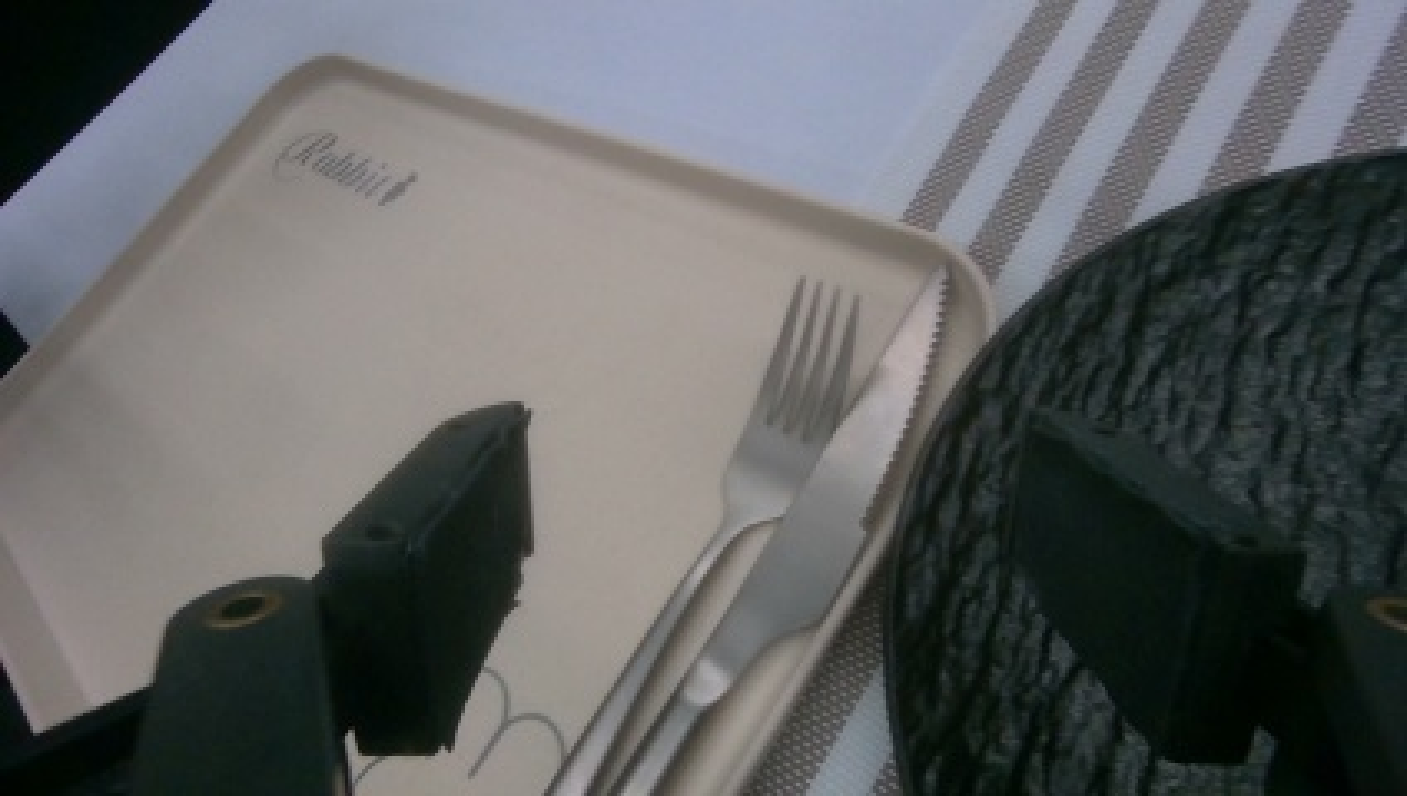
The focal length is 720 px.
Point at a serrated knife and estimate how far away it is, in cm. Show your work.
Location: (798, 572)
Endpoints: (776, 529), (847, 573)
Apparent span = √((847 - 776)² + (573 - 529)²) = 84 px
Actual span ≈ 2.0 cm
Depth = focal length × actual span / apparent span = 720 × 2.0 / 84 = 17.1 cm
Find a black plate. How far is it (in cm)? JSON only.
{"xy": [1212, 339], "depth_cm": 15.5}
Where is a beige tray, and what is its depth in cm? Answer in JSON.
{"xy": [423, 257], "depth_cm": 27.8}
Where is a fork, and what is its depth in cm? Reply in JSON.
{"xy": [798, 406], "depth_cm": 19.6}
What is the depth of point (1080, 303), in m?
0.162
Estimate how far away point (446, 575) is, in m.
0.071
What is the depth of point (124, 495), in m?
0.279
